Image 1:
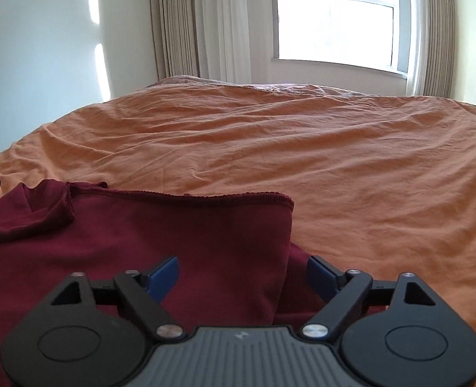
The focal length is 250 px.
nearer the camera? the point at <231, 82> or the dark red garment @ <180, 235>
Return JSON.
{"result": "dark red garment @ <180, 235>"}

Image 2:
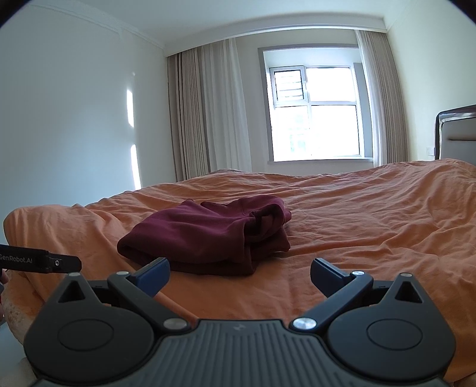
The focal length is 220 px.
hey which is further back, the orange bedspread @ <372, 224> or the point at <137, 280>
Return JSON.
{"result": "orange bedspread @ <372, 224>"}

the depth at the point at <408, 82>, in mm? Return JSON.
{"result_mm": 1722}

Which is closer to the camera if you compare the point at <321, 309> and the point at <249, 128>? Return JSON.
{"result": "point at <321, 309>"}

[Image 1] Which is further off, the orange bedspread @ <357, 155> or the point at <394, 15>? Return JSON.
{"result": "point at <394, 15>"}

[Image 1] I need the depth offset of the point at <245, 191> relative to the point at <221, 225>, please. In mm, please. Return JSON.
{"result_mm": 76}

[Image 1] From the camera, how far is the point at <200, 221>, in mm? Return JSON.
{"result_mm": 222}

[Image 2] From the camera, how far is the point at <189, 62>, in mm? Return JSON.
{"result_mm": 2678}

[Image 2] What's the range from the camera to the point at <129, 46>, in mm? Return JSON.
{"result_mm": 1907}

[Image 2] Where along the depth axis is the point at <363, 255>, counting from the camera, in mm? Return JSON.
{"result_mm": 277}

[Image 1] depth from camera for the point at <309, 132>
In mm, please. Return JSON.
{"result_mm": 407}

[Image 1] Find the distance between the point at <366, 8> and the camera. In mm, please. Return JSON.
{"result_mm": 2073}

